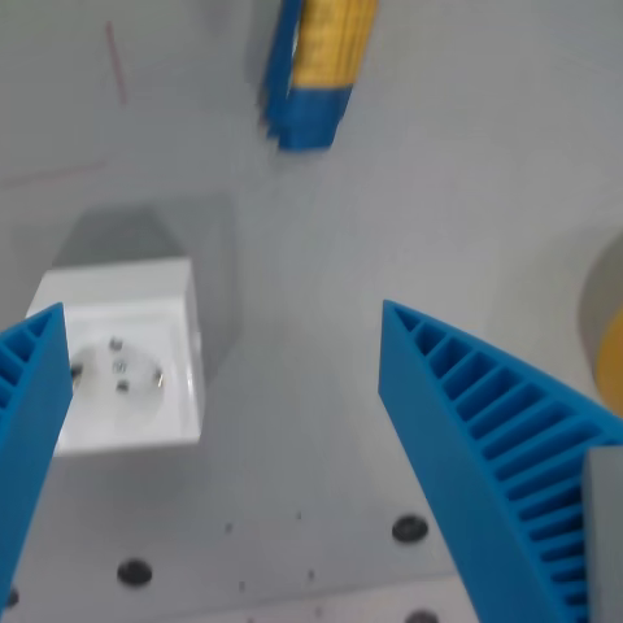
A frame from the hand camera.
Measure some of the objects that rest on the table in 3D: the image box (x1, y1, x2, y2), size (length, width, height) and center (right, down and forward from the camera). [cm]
- white box: [29, 214, 204, 454]; [8.2, 6.3, 5.0]; [-7.7, 0.9, 31.7] cm

